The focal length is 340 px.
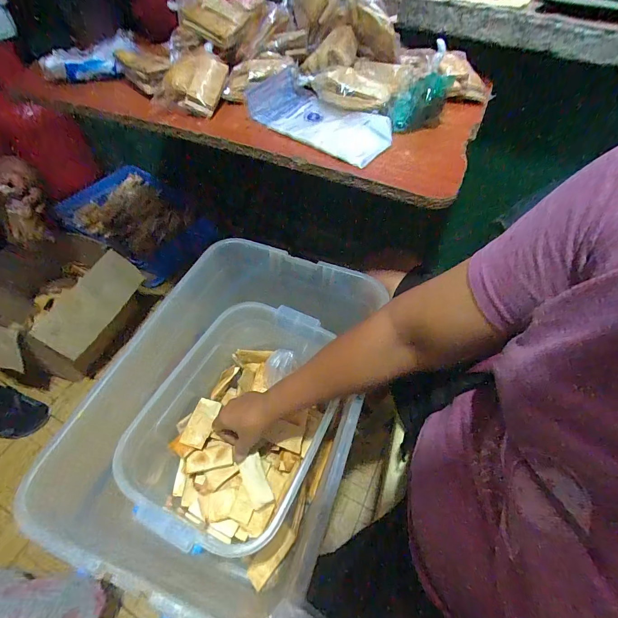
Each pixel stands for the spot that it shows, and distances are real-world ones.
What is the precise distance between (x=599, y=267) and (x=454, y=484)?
0.718 ft

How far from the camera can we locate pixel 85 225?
4.181 ft

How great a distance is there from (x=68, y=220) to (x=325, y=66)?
1213mm

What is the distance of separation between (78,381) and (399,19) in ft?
3.781

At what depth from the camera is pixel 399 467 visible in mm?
486

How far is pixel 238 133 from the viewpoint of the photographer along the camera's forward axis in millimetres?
466

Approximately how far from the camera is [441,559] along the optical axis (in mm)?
301

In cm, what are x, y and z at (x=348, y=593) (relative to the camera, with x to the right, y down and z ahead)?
(3.9, 27.6, 32.7)

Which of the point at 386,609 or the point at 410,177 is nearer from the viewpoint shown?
the point at 386,609

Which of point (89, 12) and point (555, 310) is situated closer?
point (555, 310)

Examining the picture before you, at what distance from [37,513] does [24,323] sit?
795mm

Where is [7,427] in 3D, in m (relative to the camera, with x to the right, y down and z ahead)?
(-0.802, 0.316, 0.897)

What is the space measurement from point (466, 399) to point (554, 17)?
631mm

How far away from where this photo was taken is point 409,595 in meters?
0.317

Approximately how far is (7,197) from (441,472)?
960mm

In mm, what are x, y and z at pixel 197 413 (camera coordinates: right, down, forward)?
(-187, 175, 563)

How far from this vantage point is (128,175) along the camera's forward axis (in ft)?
4.440

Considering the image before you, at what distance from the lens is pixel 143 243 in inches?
52.78

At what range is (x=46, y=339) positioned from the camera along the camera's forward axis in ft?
2.698

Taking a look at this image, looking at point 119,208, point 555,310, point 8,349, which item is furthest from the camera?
point 119,208

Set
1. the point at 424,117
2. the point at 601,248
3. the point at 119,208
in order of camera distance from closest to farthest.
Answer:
the point at 601,248 → the point at 424,117 → the point at 119,208

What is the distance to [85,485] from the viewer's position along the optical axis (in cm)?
44.1

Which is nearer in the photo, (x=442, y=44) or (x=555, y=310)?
(x=555, y=310)
